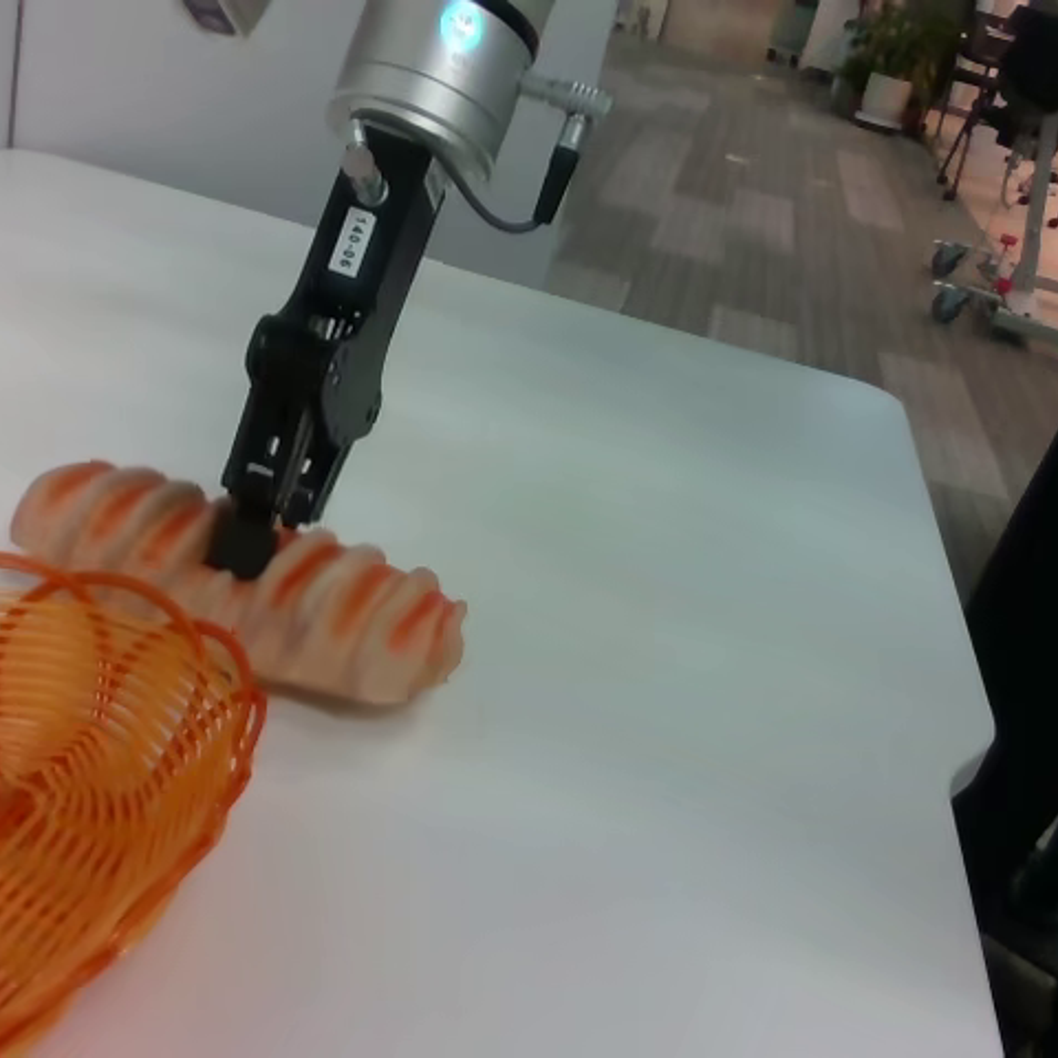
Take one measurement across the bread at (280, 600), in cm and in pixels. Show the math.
True size ≈ 14.4 cm
Edge pixels: (18, 503), (456, 665)
Apparent size = √((456 - 18)² + (665 - 503)²) = 467 px
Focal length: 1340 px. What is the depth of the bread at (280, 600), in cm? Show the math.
Distance from the camera = focal length · true size / apparent size = 1340 · 14.4 / 467 = 41.3 cm
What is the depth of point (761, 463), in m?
0.647
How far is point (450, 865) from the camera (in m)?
0.351
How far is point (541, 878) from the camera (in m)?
0.354
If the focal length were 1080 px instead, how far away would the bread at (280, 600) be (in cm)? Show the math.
Distance from the camera = focal length · true size / apparent size = 1080 · 14.4 / 467 = 33.3 cm
